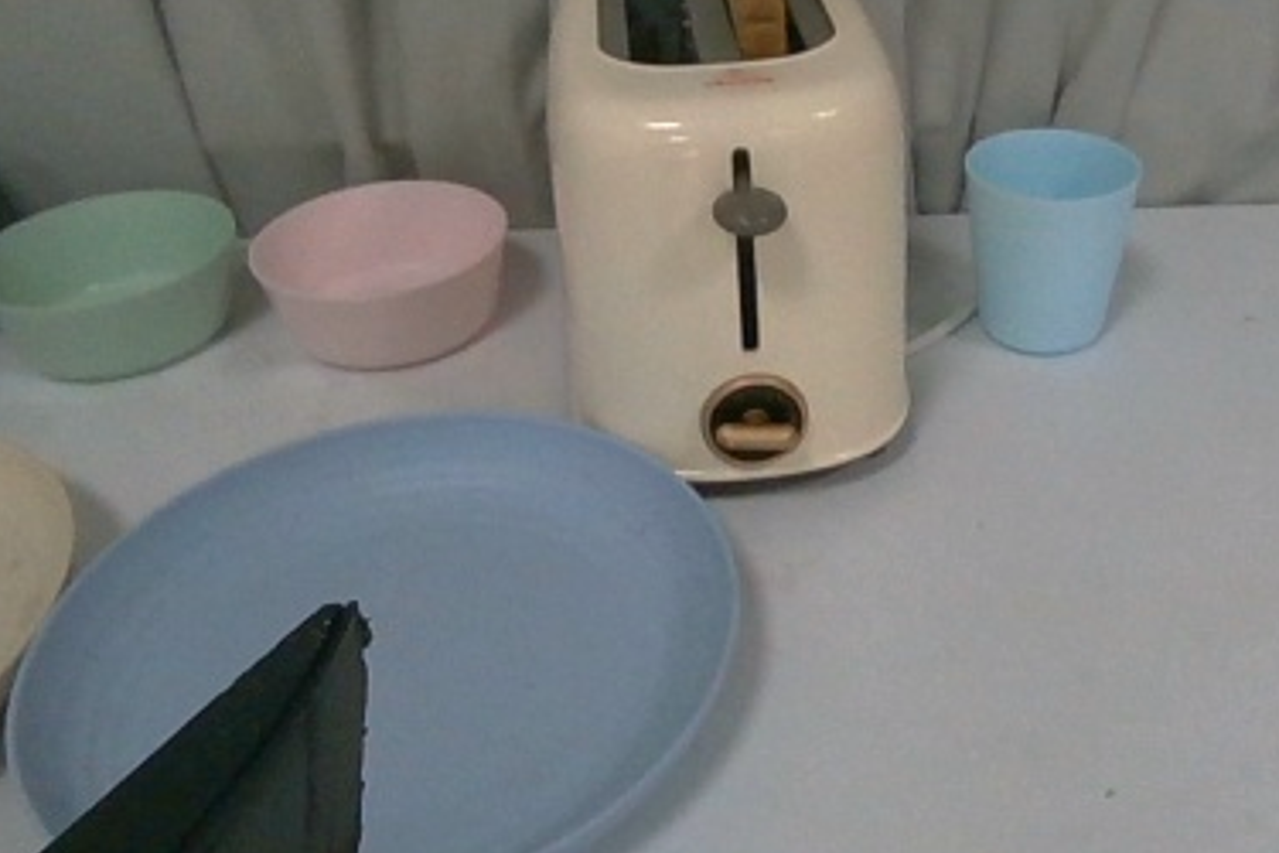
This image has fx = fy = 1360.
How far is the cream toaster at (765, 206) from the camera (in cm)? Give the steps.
Real size ≈ 12.7 cm
Edge pixels: (556, 226), (906, 193)
Size in the image = √((906 − 556)² + (226 − 193)²) = 352 px
Distance = focal length × real size / size in the image = 1360 × 12.7 / 352 = 49.1 cm
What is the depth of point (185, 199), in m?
0.690
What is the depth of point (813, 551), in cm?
50.7
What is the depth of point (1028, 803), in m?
0.407
